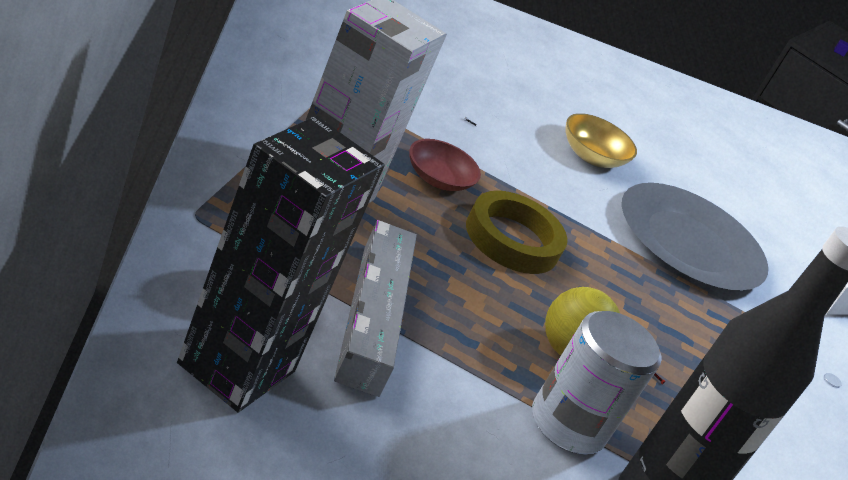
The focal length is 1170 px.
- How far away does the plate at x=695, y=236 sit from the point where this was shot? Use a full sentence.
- Looking through the camera, the plate at x=695, y=236 is about 1.392 m away.
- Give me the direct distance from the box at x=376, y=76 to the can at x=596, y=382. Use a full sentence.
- Between the box at x=376, y=76 and the can at x=596, y=382, the distance is 0.340 m.
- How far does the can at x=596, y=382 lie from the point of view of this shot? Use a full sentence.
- From the lens, the can at x=596, y=382 is about 0.972 m away.
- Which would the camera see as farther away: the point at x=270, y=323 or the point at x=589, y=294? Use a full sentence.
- Of the two, the point at x=270, y=323 and the point at x=589, y=294, the farther is the point at x=589, y=294.
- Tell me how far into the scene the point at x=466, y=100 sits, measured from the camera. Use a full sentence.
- The camera sees the point at x=466, y=100 at a depth of 1.454 m.
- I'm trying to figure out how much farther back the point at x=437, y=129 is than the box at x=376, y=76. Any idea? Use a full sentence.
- The camera's distance to the point at x=437, y=129 is greater than its distance to the box at x=376, y=76 by 0.302 m.
